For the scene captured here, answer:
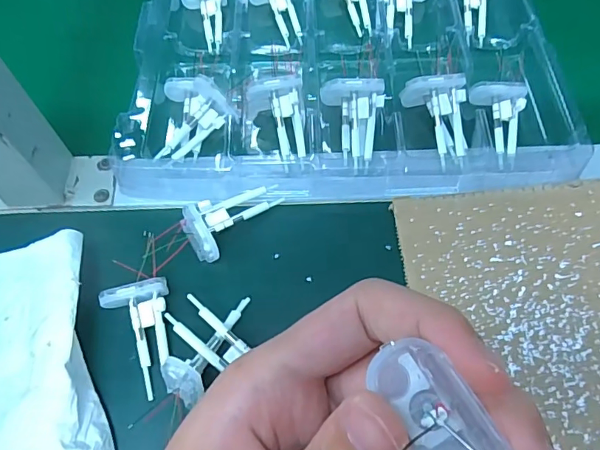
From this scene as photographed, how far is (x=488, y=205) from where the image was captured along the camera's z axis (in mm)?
308

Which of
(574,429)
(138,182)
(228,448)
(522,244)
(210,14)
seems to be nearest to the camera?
(228,448)

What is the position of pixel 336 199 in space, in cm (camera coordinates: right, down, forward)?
(2.4, -1.7, 31.9)

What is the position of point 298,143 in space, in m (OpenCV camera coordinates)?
(-0.001, -0.056, 0.332)

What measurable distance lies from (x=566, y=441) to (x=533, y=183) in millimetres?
155

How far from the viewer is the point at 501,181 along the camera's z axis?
31.7cm

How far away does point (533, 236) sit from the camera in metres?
0.298

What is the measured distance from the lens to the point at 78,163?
1.104ft

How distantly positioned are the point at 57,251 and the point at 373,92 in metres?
0.221

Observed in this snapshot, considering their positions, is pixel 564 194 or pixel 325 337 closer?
pixel 325 337

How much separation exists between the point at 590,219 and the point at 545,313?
7.4 centimetres

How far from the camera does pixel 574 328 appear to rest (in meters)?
0.272

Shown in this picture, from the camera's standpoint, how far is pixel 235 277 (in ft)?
0.966

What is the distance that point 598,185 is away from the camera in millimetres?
311

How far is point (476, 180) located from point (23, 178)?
286mm

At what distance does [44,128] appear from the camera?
0.974 ft

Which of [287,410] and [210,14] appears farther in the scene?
[210,14]

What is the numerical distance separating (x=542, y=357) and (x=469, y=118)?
0.549 feet

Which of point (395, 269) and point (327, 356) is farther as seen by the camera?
point (395, 269)

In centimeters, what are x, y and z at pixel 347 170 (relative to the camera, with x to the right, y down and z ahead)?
(3.3, -3.7, 32.8)

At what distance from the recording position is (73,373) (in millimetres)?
253

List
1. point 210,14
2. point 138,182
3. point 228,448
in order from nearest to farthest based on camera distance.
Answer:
point 228,448 < point 138,182 < point 210,14

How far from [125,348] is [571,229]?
0.278 m
